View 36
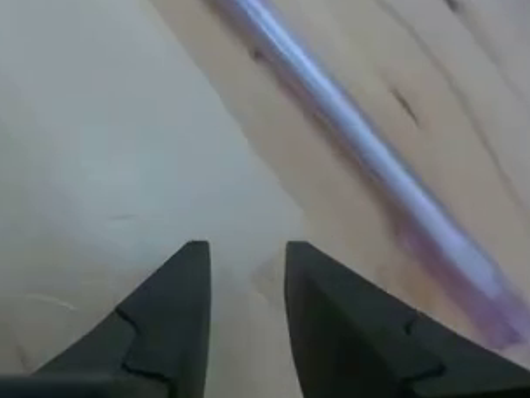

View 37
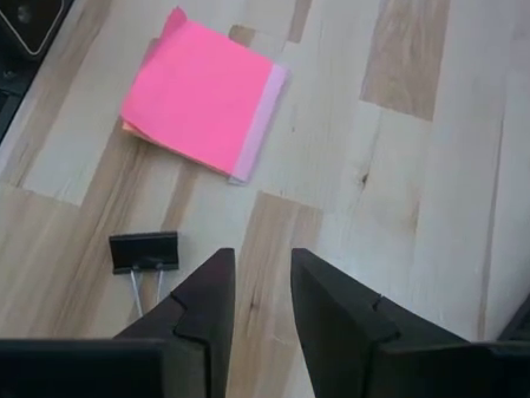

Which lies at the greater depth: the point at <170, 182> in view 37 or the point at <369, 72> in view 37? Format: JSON {"answer": "point at <369, 72> in view 37"}
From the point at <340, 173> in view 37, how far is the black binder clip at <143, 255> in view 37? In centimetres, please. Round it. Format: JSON {"answer_cm": 12}
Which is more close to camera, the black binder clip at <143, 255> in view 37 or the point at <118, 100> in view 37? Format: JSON {"answer": "black binder clip at <143, 255> in view 37"}
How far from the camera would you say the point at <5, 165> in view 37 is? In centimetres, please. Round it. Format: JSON {"answer_cm": 19}
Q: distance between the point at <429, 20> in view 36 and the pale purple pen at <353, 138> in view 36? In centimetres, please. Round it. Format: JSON {"answer_cm": 5}
